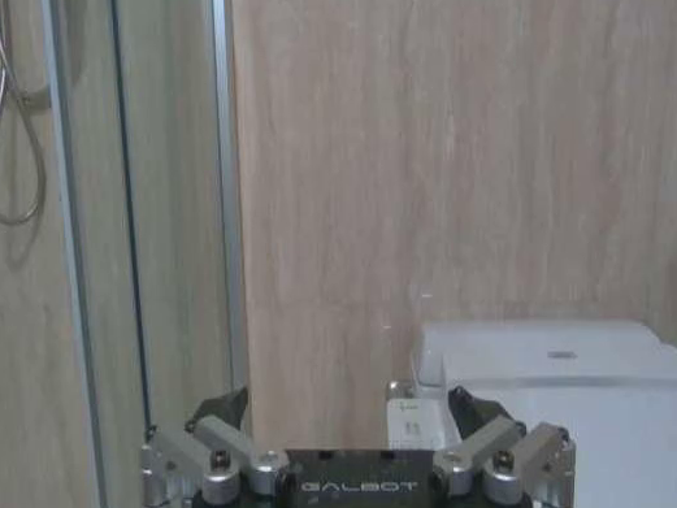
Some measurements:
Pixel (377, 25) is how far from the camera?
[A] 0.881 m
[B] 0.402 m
A
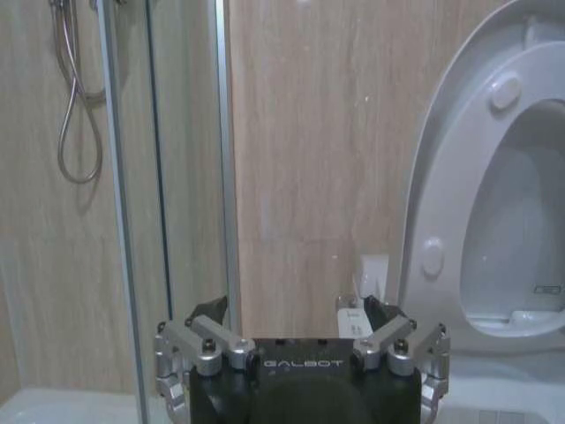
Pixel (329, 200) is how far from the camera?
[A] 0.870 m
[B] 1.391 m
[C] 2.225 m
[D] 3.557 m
A
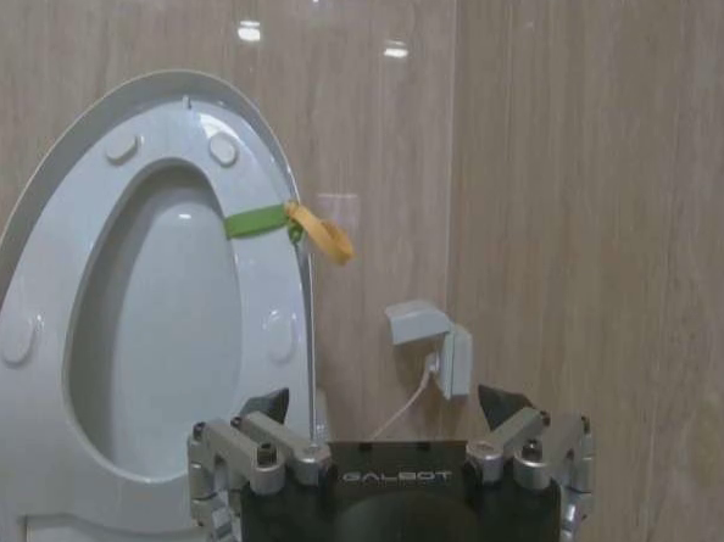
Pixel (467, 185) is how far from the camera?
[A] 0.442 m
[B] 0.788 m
B
